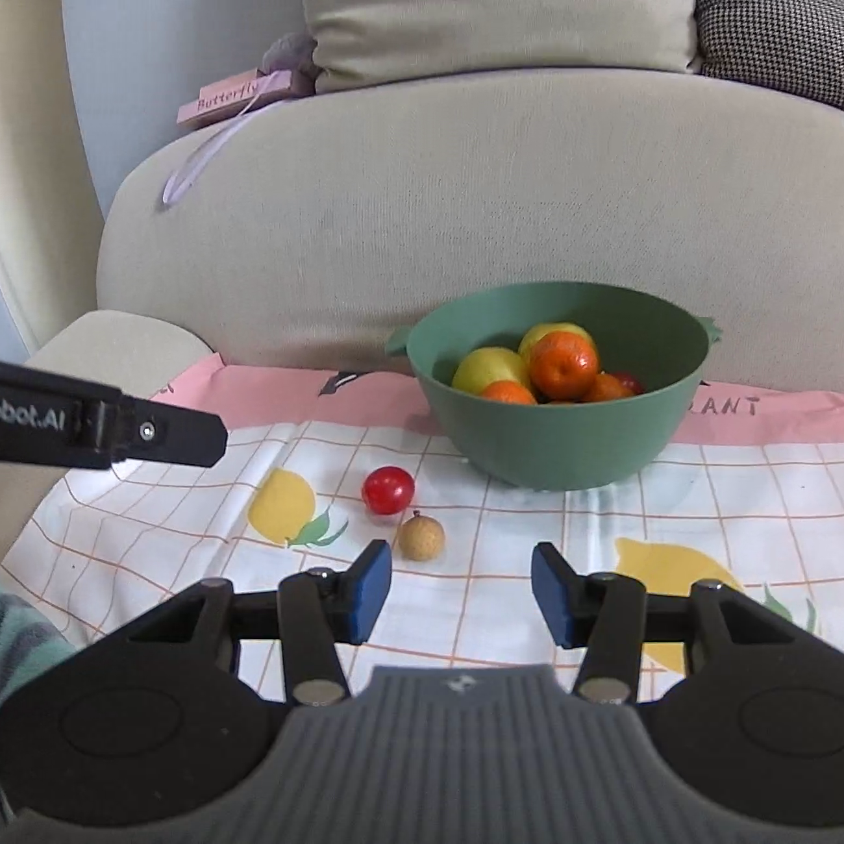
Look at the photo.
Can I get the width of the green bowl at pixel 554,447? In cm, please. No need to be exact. 15
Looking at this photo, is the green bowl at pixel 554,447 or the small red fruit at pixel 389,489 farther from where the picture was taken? small red fruit
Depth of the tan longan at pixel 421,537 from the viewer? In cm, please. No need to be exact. 26
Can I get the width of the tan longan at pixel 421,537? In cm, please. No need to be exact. 3
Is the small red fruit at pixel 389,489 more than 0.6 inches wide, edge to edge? Yes.
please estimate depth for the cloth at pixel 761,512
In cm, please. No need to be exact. 26
